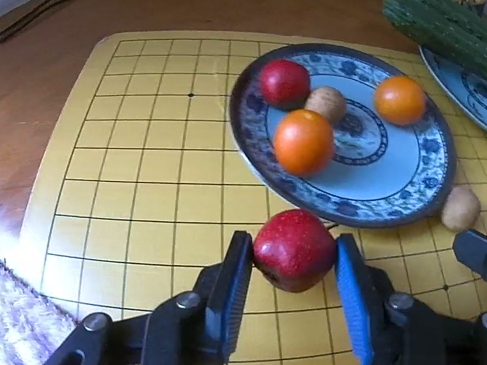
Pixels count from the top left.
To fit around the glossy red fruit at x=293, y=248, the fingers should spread one inch.
